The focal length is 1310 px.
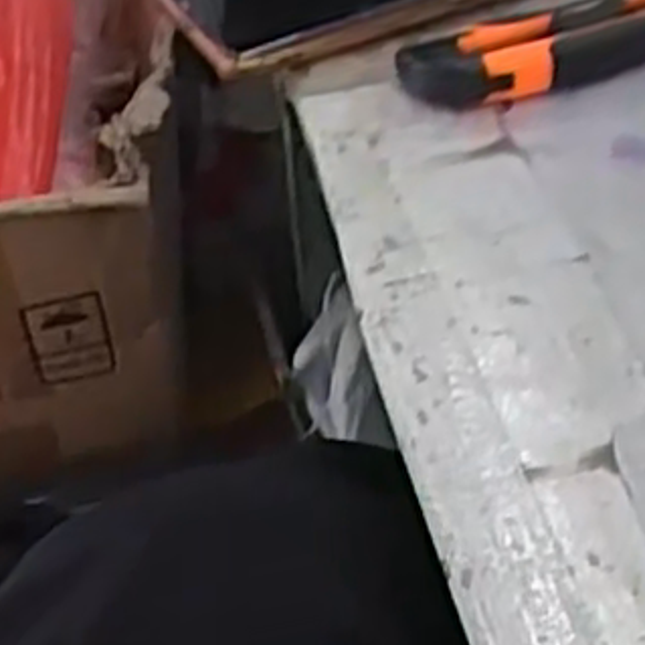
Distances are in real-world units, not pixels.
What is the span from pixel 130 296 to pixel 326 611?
1.132 ft

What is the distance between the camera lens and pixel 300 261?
655 millimetres

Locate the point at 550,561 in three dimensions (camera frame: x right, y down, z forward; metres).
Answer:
(0.056, 0.058, 0.319)

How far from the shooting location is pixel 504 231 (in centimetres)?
41.3

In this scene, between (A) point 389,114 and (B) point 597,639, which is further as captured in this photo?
(A) point 389,114

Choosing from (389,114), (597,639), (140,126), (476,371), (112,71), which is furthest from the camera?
(112,71)

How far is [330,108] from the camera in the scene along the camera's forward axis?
473mm

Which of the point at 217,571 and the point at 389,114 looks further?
the point at 389,114

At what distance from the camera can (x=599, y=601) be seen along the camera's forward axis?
0.31 metres

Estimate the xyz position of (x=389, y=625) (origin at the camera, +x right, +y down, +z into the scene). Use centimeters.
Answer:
(1.7, 7.9, 33.7)

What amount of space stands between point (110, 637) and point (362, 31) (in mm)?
262

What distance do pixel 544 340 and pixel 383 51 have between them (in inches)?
6.62

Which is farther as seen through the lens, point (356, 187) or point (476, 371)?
point (356, 187)

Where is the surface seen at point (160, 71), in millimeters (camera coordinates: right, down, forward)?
(-77, -118, 630)

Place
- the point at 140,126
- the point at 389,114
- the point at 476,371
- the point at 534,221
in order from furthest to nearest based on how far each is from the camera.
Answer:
the point at 140,126, the point at 389,114, the point at 534,221, the point at 476,371

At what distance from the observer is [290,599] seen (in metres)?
0.33

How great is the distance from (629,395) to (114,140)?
12.44 inches

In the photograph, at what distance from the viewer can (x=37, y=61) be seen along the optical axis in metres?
0.74

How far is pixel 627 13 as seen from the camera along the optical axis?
0.48m

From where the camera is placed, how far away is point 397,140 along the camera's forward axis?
45.4 centimetres

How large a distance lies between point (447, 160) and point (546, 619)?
0.19 metres

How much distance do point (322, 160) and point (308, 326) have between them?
208 mm

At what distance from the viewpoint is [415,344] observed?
1.243 feet
